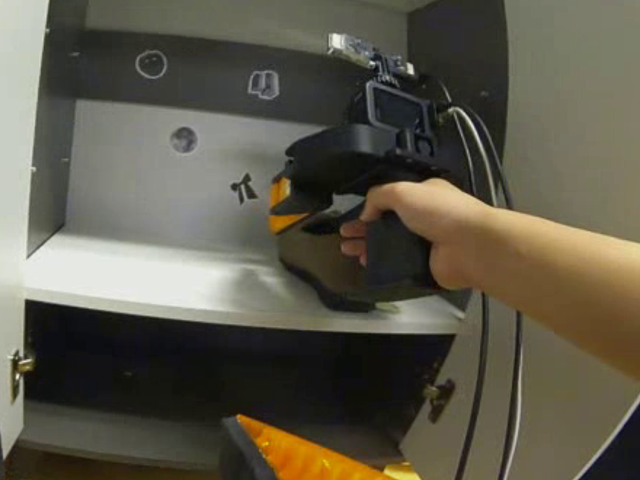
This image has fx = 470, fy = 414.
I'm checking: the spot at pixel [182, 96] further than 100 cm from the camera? No
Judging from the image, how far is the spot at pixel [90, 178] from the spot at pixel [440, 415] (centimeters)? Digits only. 58.1
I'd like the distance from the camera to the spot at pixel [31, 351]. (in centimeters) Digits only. 40.3
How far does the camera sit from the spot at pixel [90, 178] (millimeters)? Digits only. 595
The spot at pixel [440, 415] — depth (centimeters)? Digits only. 48.4
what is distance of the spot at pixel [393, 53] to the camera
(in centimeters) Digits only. 68.3
